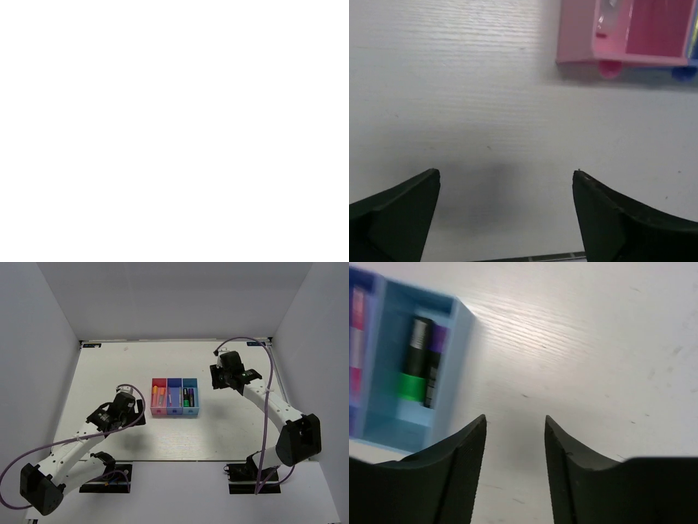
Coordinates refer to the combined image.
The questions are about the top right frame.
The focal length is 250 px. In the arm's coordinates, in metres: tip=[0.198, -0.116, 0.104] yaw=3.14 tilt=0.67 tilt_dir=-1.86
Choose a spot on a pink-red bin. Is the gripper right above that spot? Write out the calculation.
Pink-red bin: at (618, 55)
Where the gripper would land: (487, 141)
Gap right in the picture ~ 0.082 m
Gap up in the picture ~ 0.072 m
Picture right, in the arm's axes = (cos(yaw), sin(yaw)) = (cos(3.14), sin(3.14)) = (-1.000, 0.002)
Picture up, in the arm's axes = (-sin(yaw), cos(yaw)) = (-0.002, -1.000)
Move = gap right * picture right + gap up * picture up = 0.082 * (-1.000, 0.002) + 0.072 * (-0.002, -1.000) = (-0.082, -0.072) m
New position = tip + move = (0.198, -0.116) + (-0.082, -0.072) = (0.116, -0.188) m
Distance to move = sqrt((-0.082)**2 + (-0.072)**2) = 0.109 m
Lined up (within 0.02 m)? 0.109 >= 0.02, so no
